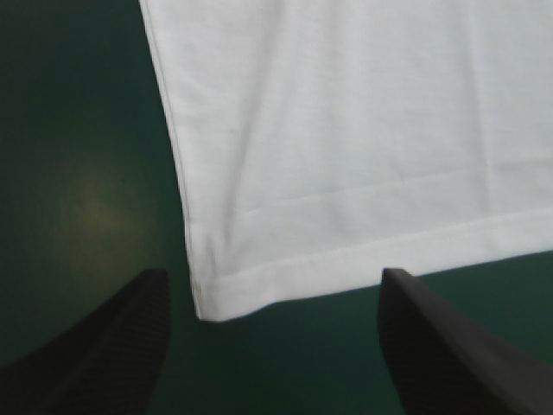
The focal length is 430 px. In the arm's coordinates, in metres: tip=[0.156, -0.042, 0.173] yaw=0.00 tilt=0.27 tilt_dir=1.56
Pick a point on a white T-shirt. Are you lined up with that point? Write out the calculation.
White T-shirt: pixel (356, 137)
Spot straight below the gripper: (274, 229)
Offset right in the picture: about 0.043 m
Offset up in the picture: about 0.045 m
Picture right, in the arm's axes = (cos(yaw), sin(yaw)) = (cos(0.00), sin(0.00)) = (1.000, 0.000)
Picture up, in the arm's axes = (-sin(yaw), cos(yaw)) = (0.000, 1.000)
Move = offset right * picture right + offset up * picture up = 0.043 * (1.000, 0.000) + 0.045 * (0.000, 1.000) = (0.043, 0.045) m
New position = tip + move = (0.156, -0.042) + (0.043, 0.045) = (0.199, 0.003) m
Length of the move = sqrt(0.043^2 + 0.045^2) = 0.062 m
Lined up (within 0.02 m)? 0.062 >= 0.02, so no
